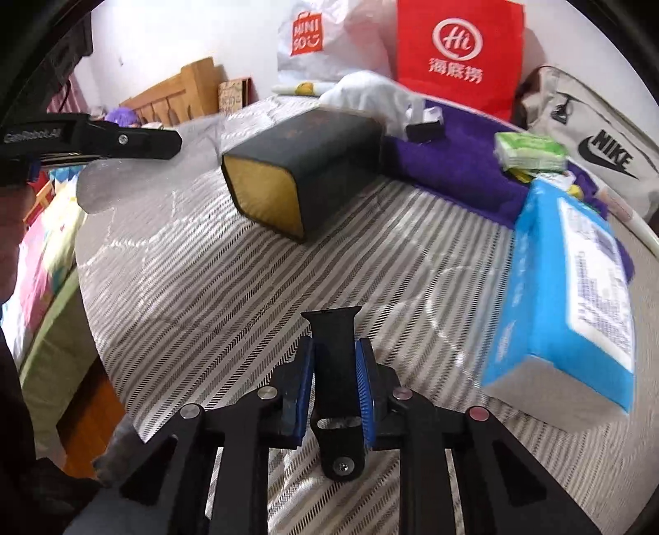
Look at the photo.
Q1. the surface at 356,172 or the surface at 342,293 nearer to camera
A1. The surface at 342,293

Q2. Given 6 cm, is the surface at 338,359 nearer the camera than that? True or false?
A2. False

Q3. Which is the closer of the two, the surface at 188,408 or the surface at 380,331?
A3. The surface at 188,408

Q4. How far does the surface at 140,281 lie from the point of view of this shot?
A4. Approx. 17.2 cm

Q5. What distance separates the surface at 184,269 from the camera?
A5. Approx. 17.6 cm

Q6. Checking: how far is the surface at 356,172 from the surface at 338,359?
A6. Approx. 14.1 cm

